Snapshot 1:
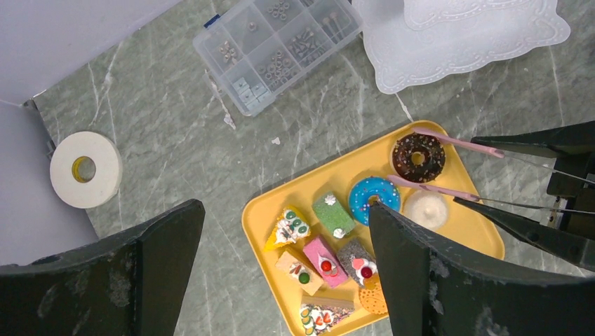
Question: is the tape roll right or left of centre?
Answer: left

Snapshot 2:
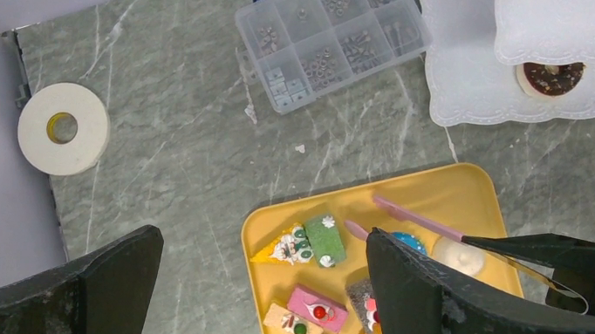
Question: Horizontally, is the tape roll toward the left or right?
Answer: left

